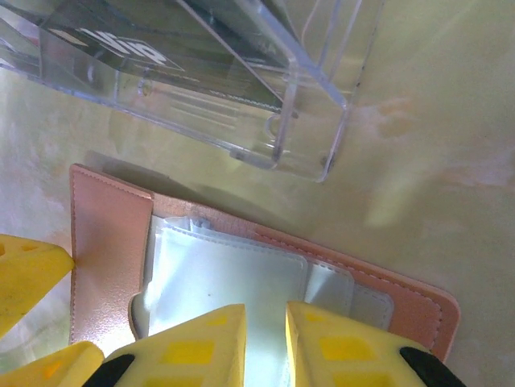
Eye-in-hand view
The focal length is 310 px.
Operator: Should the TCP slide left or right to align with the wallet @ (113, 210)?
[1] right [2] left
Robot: 2
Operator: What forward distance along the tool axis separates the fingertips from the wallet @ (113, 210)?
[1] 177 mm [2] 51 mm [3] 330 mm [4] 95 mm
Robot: 2
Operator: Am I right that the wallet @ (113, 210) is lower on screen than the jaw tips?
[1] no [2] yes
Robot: 1
